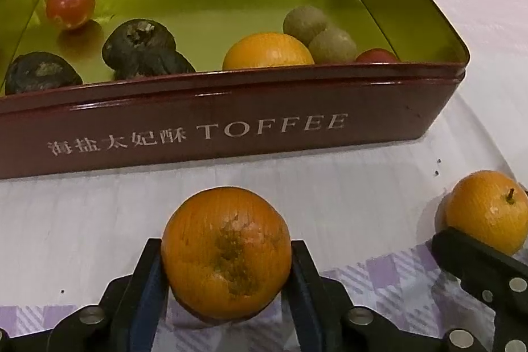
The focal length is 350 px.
Which of the blemished orange @ (227,249) or the small red fruit @ (69,7) would come nearer the other if slid rightward in the camera's view? -> the small red fruit
Taking x as the pixel column, increasing rightward, which object would argmax over x return: the blemished orange @ (227,249) or the small red fruit @ (69,7)? -> the blemished orange
For an observer way out past the small red fruit @ (69,7) and the blemished orange @ (227,249), facing the camera, which would be the background object, the small red fruit @ (69,7) or the blemished orange @ (227,249)? -> the blemished orange
If this picture were rotated 90 degrees clockwise, which of the small red fruit @ (69,7) or the blemished orange @ (227,249) would be further left? -> the blemished orange
If the blemished orange @ (227,249) and the small red fruit @ (69,7) swapped places, would the blemished orange @ (227,249) look smaller to the camera afterward? -> yes
